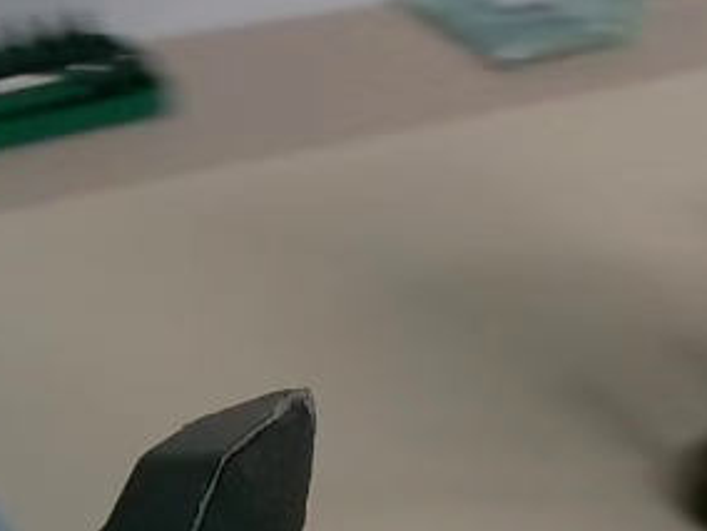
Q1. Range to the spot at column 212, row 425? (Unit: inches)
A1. 3.5in

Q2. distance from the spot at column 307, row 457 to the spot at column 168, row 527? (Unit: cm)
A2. 3.3cm

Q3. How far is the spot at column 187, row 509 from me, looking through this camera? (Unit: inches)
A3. 2.9in

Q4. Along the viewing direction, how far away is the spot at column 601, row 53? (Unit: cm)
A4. 60.8cm

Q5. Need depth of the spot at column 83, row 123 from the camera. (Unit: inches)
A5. 20.8in

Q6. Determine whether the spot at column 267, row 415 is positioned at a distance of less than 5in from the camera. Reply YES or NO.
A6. YES

